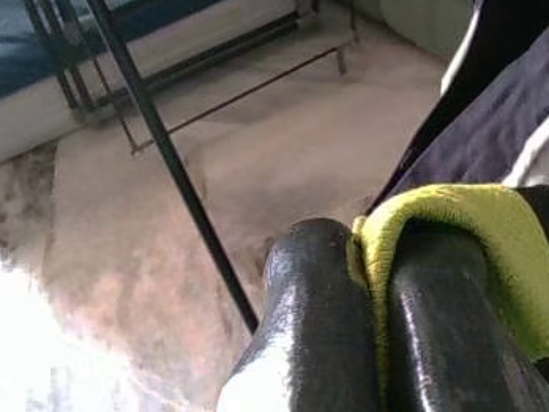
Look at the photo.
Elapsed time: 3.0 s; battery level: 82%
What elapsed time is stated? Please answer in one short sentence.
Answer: The stated elapsed time is 3.0 s.
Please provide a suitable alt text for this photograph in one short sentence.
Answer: A yellow-green cloth at a robot's black gripper, with a thin metal frame in the background.
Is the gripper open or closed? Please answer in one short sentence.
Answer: The gripper is closed, with its fingers close together and fabric pinched between them.
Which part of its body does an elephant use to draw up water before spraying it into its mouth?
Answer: Its trunk
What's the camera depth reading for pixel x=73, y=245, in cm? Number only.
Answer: 106.0
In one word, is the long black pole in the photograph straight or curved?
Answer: Straight
